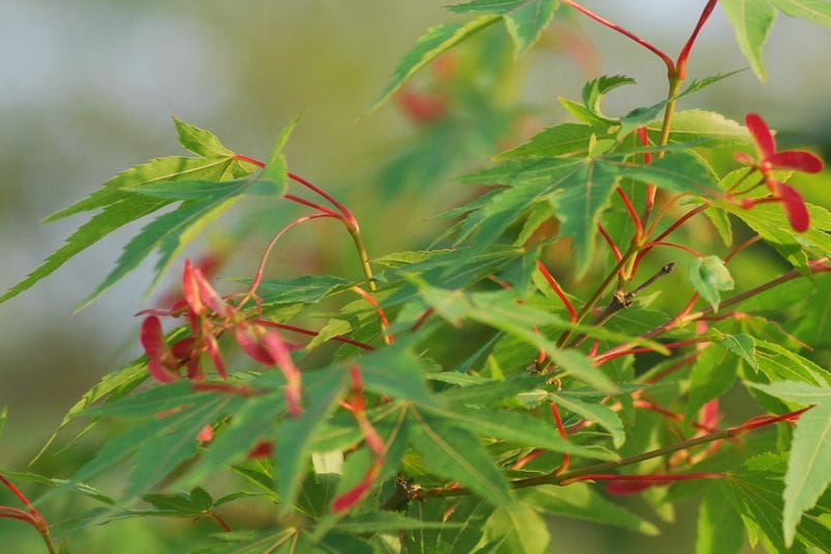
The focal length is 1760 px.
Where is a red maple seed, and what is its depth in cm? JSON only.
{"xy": [779, 163], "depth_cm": 32.1}
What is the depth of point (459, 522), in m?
0.347
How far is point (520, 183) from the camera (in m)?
0.317
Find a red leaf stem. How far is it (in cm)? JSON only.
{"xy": [621, 32], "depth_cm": 34.6}
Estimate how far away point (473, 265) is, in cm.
31.5
